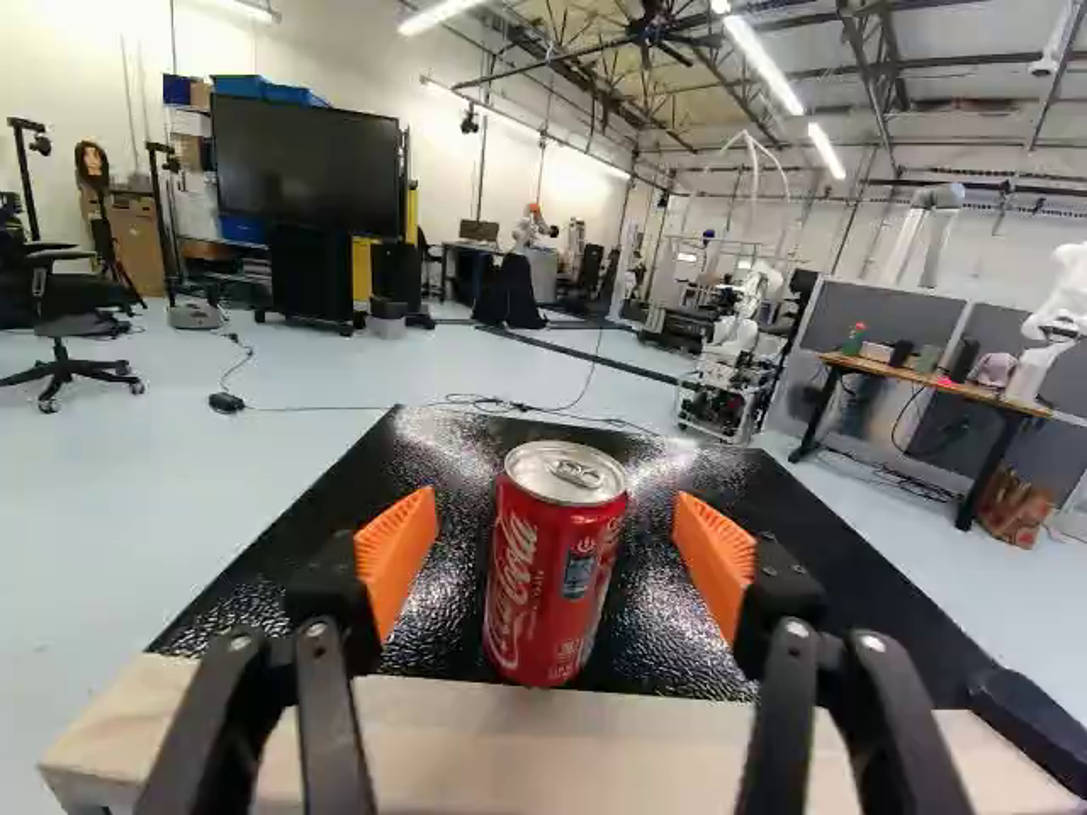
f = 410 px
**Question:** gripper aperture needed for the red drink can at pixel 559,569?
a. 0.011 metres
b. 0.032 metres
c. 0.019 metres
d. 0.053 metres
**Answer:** d. 0.053 metres

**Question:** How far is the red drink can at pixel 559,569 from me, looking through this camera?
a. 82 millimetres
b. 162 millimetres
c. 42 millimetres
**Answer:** b. 162 millimetres

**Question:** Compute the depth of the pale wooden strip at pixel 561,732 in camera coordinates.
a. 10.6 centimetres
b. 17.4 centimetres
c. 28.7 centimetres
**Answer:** b. 17.4 centimetres

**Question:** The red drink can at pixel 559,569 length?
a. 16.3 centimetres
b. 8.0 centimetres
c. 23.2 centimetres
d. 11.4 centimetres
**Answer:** d. 11.4 centimetres

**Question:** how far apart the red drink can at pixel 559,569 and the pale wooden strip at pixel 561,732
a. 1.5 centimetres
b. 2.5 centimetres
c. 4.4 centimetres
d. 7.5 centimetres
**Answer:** d. 7.5 centimetres

